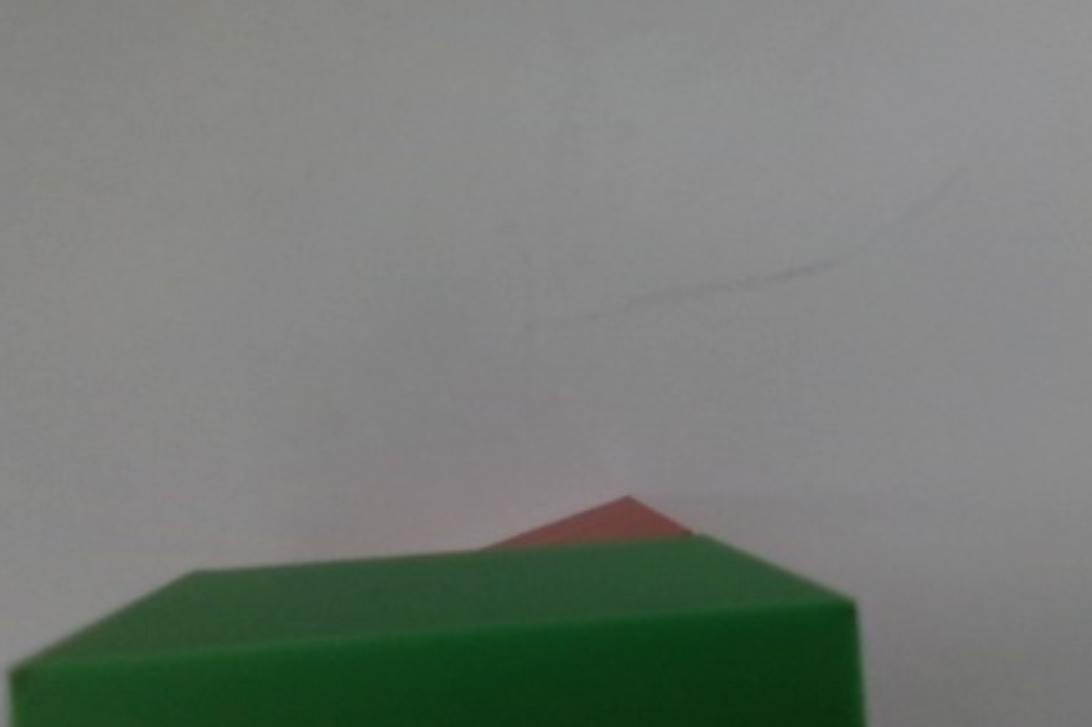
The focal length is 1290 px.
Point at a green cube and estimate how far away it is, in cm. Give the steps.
Location: (443, 697)
Opposite edges: (12, 679), (859, 679)
Span in pixels = 859 - 12 = 847 px
Real span ≈ 6.5 cm
Distance = focal length · real span / span in pixels = 1290 · 6.5 / 847 = 9.9 cm
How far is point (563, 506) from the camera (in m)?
0.17
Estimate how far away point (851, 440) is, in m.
0.17
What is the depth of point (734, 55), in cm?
17.5
